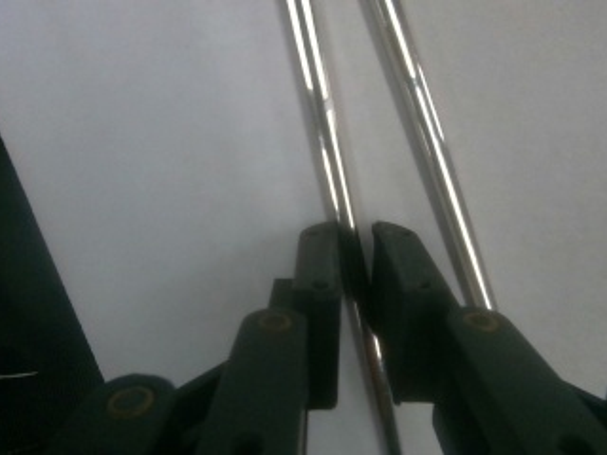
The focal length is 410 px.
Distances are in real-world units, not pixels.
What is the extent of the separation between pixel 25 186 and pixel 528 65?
13.1 cm

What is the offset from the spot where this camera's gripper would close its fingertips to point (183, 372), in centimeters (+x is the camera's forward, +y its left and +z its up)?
(0.2, 4.6, -3.3)

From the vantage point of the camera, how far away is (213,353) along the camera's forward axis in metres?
0.11

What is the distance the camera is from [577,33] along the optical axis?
0.335 ft

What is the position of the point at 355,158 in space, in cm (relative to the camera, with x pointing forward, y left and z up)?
(10.6, -1.4, 1.8)

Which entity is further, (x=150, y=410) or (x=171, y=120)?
(x=171, y=120)

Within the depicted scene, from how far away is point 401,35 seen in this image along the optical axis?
10.2cm

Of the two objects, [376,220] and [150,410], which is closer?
[150,410]

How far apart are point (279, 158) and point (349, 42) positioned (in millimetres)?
34

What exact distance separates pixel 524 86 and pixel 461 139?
0.02 metres

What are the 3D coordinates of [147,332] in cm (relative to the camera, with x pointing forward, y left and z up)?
(11.2, 4.2, -2.8)

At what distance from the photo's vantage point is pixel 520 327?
0.11 meters

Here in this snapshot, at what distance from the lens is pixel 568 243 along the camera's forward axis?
0.11 m

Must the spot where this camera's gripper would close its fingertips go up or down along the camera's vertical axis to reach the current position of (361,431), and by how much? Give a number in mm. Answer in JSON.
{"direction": "down", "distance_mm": 52}

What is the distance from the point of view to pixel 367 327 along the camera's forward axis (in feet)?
0.32

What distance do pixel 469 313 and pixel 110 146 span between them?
0.299 ft

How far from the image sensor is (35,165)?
105mm

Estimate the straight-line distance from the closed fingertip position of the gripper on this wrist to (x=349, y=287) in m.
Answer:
0.02

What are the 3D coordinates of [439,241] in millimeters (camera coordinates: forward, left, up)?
(110, -37, -4)

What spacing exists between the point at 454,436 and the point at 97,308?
0.301 ft

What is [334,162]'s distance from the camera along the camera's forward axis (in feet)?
0.35

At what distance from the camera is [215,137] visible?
0.344 feet

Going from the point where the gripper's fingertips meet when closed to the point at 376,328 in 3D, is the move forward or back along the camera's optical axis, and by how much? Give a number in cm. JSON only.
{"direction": "back", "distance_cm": 1.9}

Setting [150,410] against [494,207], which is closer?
[150,410]

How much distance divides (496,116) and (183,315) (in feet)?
0.32
